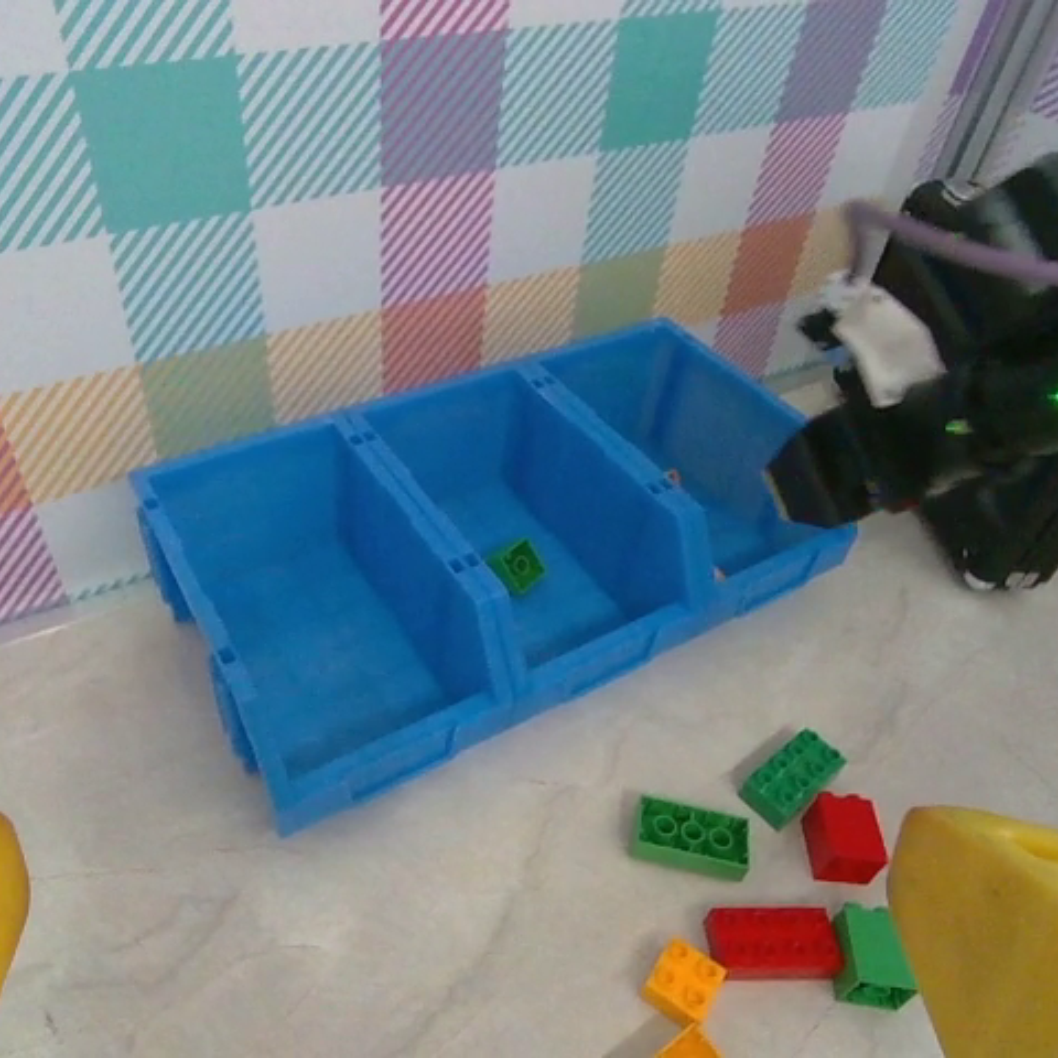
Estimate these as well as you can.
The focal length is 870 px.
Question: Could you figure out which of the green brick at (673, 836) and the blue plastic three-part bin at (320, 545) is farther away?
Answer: the blue plastic three-part bin

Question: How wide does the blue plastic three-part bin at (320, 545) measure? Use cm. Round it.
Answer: 25 centimeters

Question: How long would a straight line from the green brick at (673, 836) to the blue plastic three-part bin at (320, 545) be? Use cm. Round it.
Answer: 33 centimeters

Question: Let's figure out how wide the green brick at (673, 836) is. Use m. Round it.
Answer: 0.04 meters

